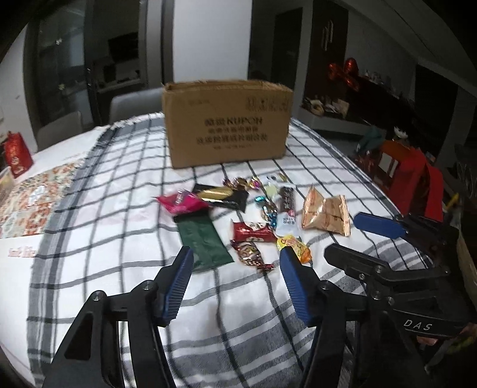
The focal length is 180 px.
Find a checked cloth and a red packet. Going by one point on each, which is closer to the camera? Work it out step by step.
Checked cloth: at (119, 185), depth ~ 29.9 cm
Red packet: at (253, 234), depth ~ 21.8 cm
Comparison: 21.8 < 29.9
Closer to the camera: red packet
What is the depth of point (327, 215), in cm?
22.8
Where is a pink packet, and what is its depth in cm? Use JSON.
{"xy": [181, 203], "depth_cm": 22.8}
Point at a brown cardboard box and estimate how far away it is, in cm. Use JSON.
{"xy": [226, 125], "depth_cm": 29.7}
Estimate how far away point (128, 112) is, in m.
0.627
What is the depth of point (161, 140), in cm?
44.2
